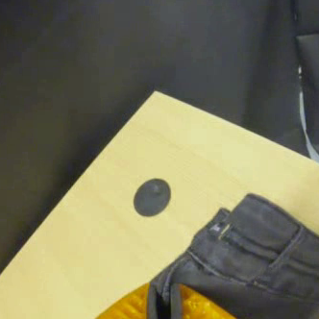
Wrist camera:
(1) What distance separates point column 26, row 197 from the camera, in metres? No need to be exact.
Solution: 0.44 metres
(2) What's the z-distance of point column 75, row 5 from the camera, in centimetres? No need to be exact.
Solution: 34 centimetres
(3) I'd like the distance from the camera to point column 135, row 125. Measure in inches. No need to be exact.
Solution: 19 inches
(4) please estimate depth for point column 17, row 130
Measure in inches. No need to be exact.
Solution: 15 inches
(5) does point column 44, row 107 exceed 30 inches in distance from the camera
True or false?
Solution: false
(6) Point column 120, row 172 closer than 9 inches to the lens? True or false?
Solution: false
